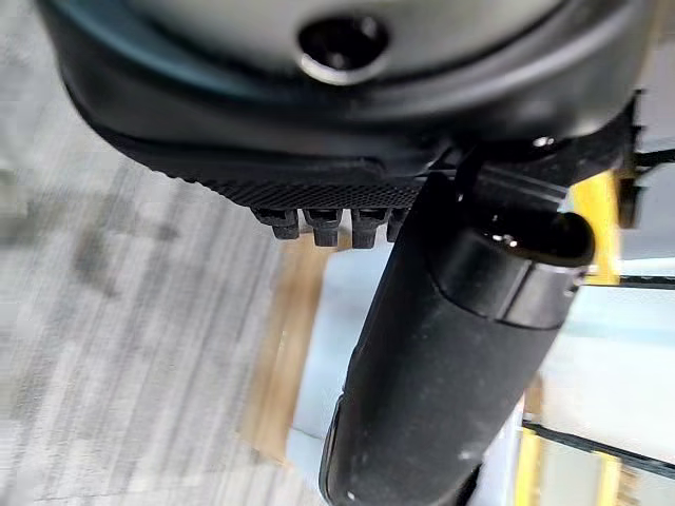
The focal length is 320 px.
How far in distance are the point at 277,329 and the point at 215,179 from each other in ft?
2.27

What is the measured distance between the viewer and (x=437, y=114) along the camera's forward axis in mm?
49

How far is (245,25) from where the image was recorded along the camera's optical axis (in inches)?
1.68

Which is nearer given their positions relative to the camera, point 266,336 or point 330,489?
point 330,489

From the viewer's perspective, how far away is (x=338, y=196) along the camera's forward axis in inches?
3.54

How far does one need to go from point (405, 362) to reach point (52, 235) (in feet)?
2.17

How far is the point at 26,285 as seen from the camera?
48.6 centimetres

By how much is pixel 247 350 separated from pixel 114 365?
25.6 cm

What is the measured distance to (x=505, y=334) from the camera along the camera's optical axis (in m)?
0.06

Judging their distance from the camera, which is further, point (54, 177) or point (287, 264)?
point (287, 264)

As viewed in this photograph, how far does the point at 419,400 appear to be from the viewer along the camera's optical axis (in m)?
0.07

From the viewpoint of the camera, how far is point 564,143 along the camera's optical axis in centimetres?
5.3

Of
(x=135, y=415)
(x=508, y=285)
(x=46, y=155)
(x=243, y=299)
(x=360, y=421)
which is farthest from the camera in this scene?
(x=243, y=299)

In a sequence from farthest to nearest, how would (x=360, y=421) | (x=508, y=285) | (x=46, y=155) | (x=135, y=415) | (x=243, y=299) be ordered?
(x=243, y=299), (x=135, y=415), (x=46, y=155), (x=360, y=421), (x=508, y=285)

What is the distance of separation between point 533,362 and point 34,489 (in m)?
0.77

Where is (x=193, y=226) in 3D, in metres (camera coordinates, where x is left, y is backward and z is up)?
(0.329, -0.658, 0.081)

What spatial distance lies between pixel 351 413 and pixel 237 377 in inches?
29.35

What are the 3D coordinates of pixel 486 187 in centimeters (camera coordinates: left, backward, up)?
(-2.3, -5.6, 1.4)

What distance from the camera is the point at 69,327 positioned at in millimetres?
526

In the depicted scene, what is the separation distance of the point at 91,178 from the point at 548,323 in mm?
692

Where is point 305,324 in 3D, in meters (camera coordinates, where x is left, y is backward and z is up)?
(0.101, -0.671, -0.123)

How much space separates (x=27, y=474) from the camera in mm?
489

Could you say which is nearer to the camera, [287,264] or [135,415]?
[135,415]
